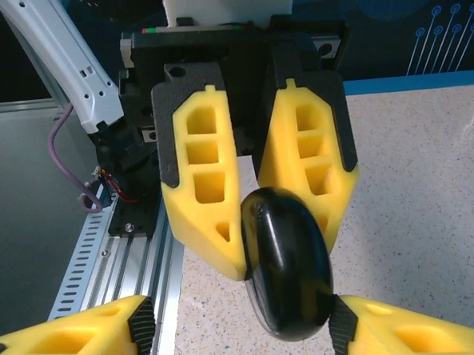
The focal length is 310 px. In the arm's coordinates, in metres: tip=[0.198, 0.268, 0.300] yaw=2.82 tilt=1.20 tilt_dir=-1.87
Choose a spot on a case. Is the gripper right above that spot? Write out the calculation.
Case: at (288, 272)
Where the gripper would land: below the image
Gap right in the image ~ 0.013 m
Gap up in the image ~ 0.003 m
Image right, in the arm's axes = (cos(yaw), sin(yaw)) = (cos(2.82), sin(2.82)) = (-0.949, 0.316)
Image up, in the arm's axes = (-sin(yaw), cos(yaw)) = (-0.316, -0.949)
Move = gap right * image right + gap up * image up = 0.013 * (-0.949, 0.316) + 0.003 * (-0.316, -0.949) = (-0.013, 0.001) m
New position = tip + move = (0.198, 0.268) + (-0.013, 0.001) = (0.185, 0.269) m
Distance to move = sqrt((-0.013)**2 + 0.001**2) = 0.013 m
Lined up (within 0.02 m)? 0.013 < 0.02, so yes
